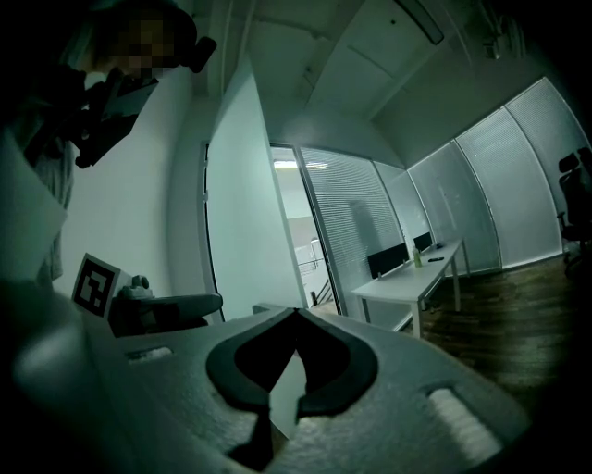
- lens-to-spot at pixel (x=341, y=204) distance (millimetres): 1341
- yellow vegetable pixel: Not found.
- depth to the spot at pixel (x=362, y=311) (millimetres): 1013
